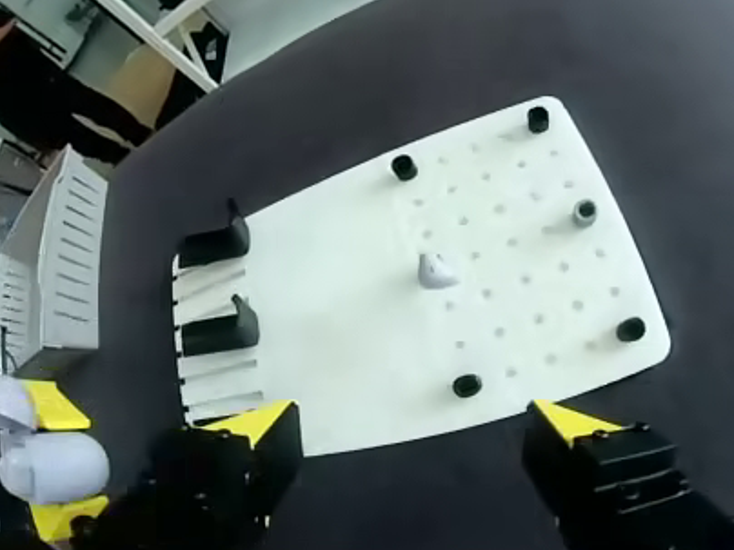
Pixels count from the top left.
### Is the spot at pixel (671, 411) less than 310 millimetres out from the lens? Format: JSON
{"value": true}

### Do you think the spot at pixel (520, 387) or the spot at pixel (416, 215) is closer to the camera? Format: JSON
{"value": "spot at pixel (520, 387)"}

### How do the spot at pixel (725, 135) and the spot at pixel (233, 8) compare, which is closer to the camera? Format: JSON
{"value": "spot at pixel (725, 135)"}

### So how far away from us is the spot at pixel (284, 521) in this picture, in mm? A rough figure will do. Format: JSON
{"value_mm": 199}

